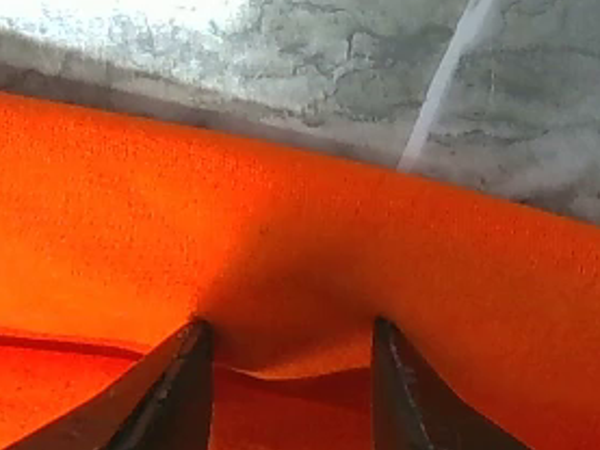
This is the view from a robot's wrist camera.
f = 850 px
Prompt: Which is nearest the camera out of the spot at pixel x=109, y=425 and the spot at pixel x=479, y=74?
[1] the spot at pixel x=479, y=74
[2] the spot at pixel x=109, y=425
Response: 2

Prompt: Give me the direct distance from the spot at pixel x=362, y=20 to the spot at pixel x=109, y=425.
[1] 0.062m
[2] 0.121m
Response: 1

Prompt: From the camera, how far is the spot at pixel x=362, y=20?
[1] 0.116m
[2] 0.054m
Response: 1

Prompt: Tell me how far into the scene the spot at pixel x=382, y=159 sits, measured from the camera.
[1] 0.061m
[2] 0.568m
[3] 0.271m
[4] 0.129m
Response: 4

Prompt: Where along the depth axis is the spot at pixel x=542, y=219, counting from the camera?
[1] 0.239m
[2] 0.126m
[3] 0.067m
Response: 2

